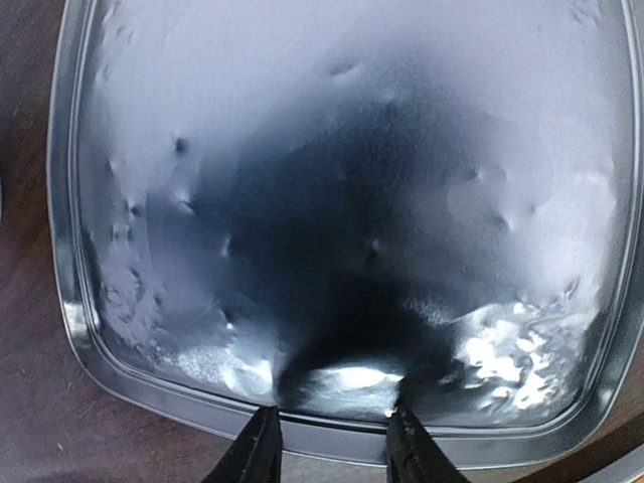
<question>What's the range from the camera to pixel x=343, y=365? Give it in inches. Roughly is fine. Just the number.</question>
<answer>4</answer>
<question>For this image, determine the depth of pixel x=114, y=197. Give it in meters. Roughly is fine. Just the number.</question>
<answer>0.10</answer>
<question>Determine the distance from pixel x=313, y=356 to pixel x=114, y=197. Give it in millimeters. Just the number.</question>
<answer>81</answer>
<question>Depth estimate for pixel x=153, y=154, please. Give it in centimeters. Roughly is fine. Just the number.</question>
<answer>9</answer>
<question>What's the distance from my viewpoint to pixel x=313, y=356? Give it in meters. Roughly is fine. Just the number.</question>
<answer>0.09</answer>
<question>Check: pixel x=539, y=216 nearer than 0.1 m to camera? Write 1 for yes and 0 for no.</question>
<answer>1</answer>
